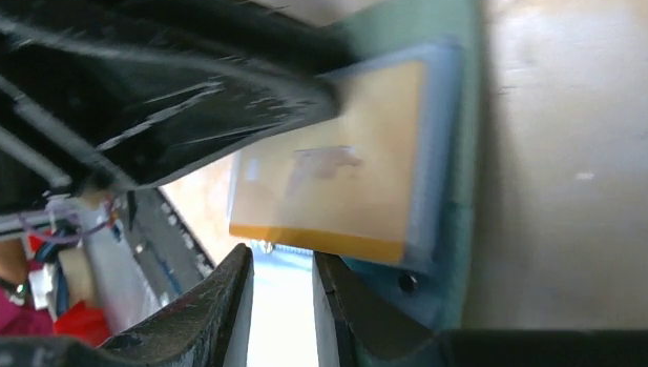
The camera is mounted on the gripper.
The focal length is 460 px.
Who's farther from the camera here, pixel column 503, row 246 or pixel column 59, row 185?
pixel column 59, row 185
Judge whether pixel column 338, row 81 lies more than 7 cm away from the camera.
yes
Would pixel column 618, row 149 be farther from the viewpoint than pixel column 297, row 23?
no
